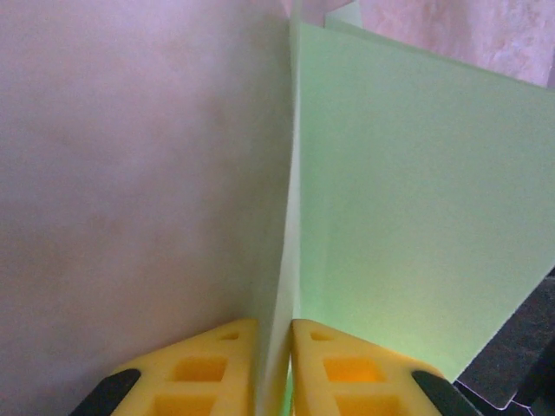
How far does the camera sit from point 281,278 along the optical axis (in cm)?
10.1

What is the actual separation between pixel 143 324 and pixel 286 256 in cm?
4.4

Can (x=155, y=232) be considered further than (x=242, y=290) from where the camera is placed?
No

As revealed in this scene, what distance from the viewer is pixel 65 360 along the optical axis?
0.061 meters

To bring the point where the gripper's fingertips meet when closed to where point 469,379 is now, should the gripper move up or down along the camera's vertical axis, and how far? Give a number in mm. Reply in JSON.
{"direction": "down", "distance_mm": 26}

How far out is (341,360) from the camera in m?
0.071

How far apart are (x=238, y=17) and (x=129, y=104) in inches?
1.26

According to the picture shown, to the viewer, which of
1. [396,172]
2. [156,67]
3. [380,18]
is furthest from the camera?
[380,18]

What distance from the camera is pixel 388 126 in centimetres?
8.5

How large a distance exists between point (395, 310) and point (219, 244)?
53mm

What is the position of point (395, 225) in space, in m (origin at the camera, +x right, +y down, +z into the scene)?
(0.033, 0.004, 0.090)

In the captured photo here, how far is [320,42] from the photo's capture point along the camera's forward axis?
89mm

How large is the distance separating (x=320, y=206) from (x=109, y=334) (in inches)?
2.44

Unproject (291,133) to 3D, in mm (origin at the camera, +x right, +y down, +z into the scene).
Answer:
(5, -21, 94)

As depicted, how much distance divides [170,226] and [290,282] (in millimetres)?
46

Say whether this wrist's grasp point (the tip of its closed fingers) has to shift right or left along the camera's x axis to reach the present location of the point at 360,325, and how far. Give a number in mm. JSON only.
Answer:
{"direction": "right", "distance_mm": 25}

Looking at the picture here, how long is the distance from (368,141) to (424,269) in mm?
37

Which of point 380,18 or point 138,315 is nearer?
point 138,315

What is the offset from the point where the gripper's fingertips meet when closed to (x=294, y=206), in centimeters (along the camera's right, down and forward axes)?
(0.6, -3.5, 0.6)

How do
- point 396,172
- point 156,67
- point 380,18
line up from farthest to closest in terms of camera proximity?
point 380,18 > point 396,172 > point 156,67

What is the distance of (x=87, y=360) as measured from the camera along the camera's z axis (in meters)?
0.064

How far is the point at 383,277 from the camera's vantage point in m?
0.094

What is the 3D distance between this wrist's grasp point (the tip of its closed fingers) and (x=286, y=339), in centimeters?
0.6

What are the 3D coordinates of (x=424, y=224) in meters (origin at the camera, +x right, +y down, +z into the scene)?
(0.040, 0.004, 0.088)

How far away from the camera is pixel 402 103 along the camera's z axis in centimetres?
8.2

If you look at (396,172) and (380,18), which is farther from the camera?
(380,18)

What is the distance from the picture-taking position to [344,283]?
0.099 meters
